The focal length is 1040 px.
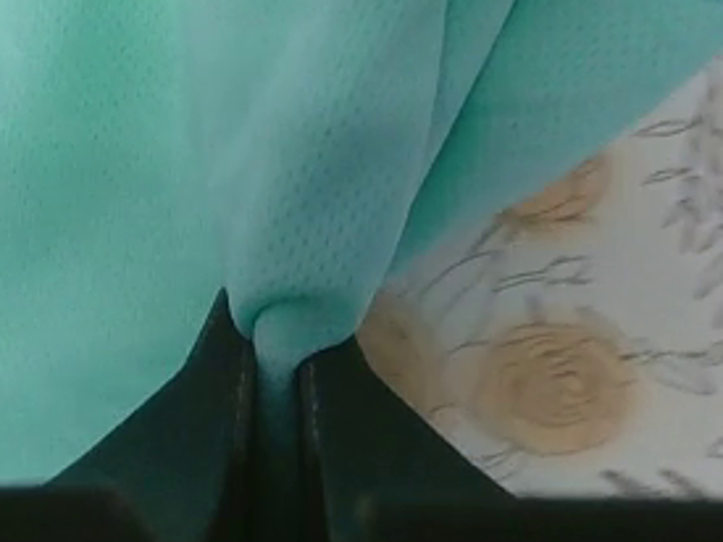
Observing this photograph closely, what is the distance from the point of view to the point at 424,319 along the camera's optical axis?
19.5 cm

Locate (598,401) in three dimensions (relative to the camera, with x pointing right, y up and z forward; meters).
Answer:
(0.043, -0.024, 0.197)

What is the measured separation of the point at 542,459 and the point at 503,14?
0.093 meters

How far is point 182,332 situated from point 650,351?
85 millimetres

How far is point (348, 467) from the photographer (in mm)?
83

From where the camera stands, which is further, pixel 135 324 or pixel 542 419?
pixel 542 419

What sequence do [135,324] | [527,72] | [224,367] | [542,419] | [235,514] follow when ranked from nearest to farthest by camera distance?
[235,514]
[224,367]
[527,72]
[135,324]
[542,419]

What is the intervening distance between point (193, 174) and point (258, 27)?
0.103 feet

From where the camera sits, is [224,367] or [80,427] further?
[80,427]

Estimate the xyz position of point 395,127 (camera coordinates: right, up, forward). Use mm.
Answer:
(4, 17, 122)

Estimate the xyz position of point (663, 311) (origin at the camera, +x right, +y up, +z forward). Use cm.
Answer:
(5.4, -0.7, 19.0)

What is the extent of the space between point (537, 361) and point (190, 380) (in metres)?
0.104

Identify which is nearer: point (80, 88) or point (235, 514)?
point (235, 514)

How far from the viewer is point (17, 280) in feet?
0.579

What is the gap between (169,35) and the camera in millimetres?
159

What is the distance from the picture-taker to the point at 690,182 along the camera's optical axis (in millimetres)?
183

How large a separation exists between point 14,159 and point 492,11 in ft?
0.273

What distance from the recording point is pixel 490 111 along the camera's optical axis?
148mm

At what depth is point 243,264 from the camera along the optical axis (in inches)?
4.79

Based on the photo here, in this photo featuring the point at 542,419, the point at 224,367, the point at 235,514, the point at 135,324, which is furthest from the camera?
the point at 542,419

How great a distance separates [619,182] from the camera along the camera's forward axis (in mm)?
184

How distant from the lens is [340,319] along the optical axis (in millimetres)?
123
